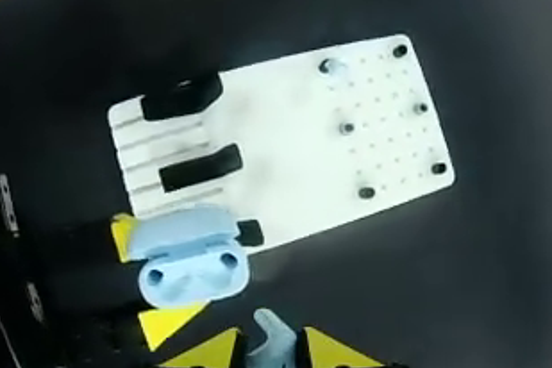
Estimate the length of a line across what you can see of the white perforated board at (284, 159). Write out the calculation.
Actual size ≈ 15.6 cm
Opposite edges: (256, 65), (306, 234)
Size in the image = √((306 - 256)² + (234 - 65)²) = 176 px
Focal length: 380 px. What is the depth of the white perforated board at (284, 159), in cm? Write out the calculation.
Depth = focal length · actual size / size in the image = 380 · 15.6 / 176 = 33.7 cm
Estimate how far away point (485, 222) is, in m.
0.36
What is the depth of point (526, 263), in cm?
37.5
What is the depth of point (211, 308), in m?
0.32
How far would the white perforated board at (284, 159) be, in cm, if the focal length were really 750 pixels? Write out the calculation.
Depth = focal length · actual size / size in the image = 750 · 15.6 / 176 = 66.5 cm
